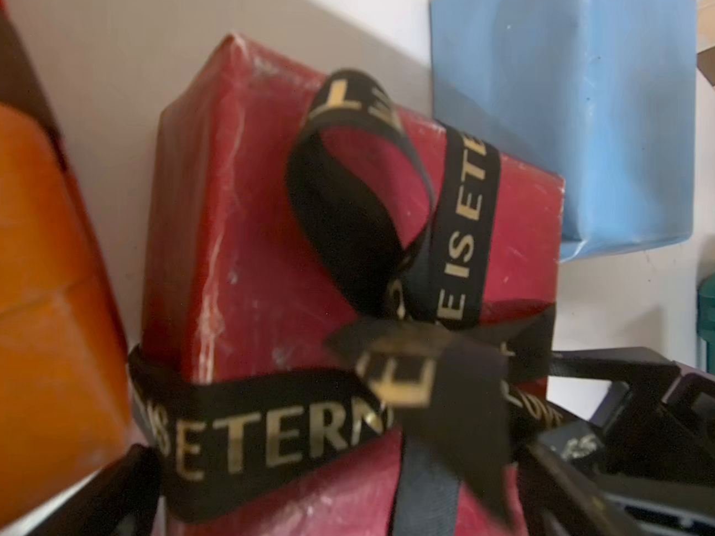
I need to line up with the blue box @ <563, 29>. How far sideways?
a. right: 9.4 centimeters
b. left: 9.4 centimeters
a
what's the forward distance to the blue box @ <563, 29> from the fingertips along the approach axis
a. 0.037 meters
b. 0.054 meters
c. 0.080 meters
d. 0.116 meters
d
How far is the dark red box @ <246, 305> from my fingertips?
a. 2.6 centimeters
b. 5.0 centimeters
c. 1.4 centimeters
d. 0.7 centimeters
b
